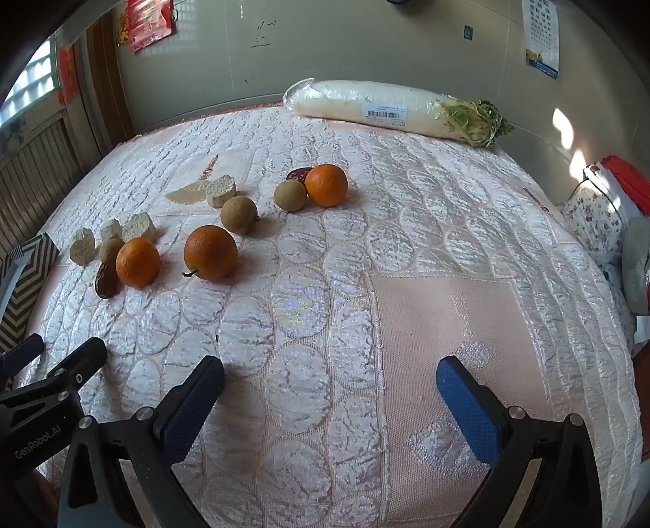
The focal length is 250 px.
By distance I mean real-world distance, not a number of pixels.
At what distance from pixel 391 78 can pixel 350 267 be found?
679 millimetres

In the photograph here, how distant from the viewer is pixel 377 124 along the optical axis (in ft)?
0.952

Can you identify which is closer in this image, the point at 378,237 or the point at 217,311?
the point at 217,311

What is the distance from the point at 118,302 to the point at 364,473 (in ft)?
0.600

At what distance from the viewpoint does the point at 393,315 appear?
4.97 inches

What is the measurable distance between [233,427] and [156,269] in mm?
116

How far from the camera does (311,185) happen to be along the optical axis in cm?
16.7

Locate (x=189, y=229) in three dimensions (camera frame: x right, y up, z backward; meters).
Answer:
(-0.108, 0.046, -0.172)

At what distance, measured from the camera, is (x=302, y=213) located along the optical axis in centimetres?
17.8

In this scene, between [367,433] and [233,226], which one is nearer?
[367,433]

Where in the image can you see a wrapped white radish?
[365,108]

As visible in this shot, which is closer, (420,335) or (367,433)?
(367,433)

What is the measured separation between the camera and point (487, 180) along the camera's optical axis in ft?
0.693

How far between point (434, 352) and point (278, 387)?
0.076 meters

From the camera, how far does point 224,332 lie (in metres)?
0.122

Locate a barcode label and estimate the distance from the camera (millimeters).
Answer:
(385, 110), 263 millimeters

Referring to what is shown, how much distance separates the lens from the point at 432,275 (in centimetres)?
14.1

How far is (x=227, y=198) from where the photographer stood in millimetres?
184

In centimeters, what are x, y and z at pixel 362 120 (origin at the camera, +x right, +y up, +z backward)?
(5.0, 23.4, -29.1)
